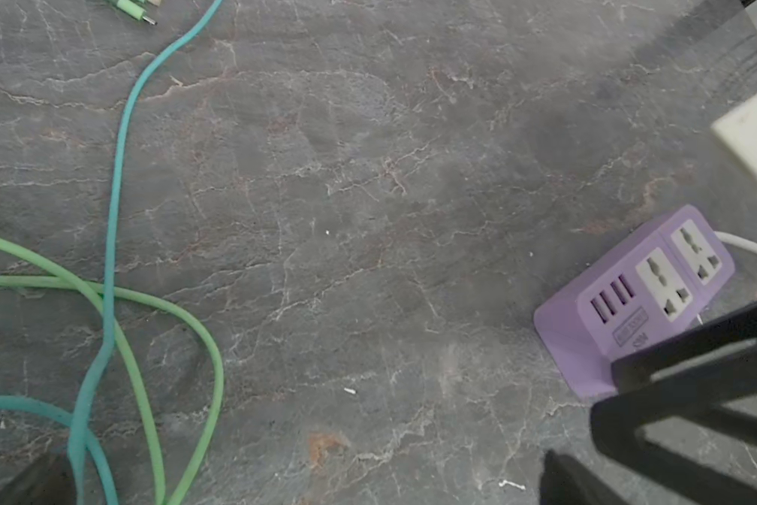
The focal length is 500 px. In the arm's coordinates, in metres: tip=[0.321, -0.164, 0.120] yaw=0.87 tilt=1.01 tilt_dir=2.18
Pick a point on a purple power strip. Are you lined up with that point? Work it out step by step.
Purple power strip: at (635, 300)
Going straight down, the gripper lands at: (194, 479)
Error right in the picture ~ 0.238 m
Error up in the picture ~ 0.081 m
Picture right, in the arm's axes = (cos(yaw), sin(yaw)) = (cos(0.87), sin(0.87)) = (0.645, 0.764)
Picture up, in the arm's axes = (-sin(yaw), cos(yaw)) = (-0.764, 0.645)
Move = error right * picture right + error up * picture up = 0.238 * (0.645, 0.764) + 0.081 * (-0.764, 0.645) = (0.092, 0.234) m
Goal = tip + move = (0.321, -0.164) + (0.092, 0.234) = (0.413, 0.070) m
Length of the move = sqrt(0.092**2 + 0.234**2) = 0.251 m
Lined up (within 0.02 m)? 0.251 >= 0.02, so no
